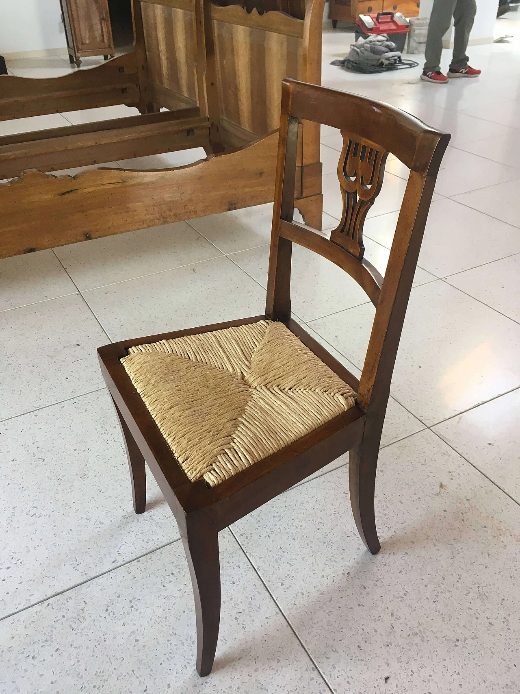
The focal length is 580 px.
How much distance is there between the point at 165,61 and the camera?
3.10 meters

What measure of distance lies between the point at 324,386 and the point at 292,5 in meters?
1.64

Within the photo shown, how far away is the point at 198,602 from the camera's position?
908mm

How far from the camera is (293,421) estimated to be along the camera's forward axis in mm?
947

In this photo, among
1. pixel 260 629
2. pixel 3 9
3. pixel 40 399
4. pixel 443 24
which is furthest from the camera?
pixel 3 9

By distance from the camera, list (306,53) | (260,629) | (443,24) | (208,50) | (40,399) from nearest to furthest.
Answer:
(260,629), (40,399), (306,53), (208,50), (443,24)

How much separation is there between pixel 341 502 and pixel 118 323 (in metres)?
1.00

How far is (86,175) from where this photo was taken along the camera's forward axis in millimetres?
1956

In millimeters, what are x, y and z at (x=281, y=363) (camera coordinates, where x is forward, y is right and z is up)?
(1082, 40, -30)

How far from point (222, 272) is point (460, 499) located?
1.24 meters

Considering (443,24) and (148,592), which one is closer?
(148,592)

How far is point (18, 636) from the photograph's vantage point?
3.51 feet

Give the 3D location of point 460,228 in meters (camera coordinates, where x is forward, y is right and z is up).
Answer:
(2.50, 0.86, 0.51)

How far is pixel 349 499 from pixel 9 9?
640 centimetres

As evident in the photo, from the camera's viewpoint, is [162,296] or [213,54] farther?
[213,54]

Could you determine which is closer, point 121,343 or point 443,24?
point 121,343

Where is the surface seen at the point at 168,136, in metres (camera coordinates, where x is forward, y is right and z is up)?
(2.63, -0.41, 0.95)

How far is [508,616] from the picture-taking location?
1081 millimetres

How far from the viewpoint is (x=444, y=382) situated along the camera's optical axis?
165 centimetres

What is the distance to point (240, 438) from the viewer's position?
91 centimetres

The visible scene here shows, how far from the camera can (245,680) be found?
100 centimetres

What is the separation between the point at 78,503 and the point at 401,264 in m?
0.92

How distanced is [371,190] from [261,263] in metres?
1.36
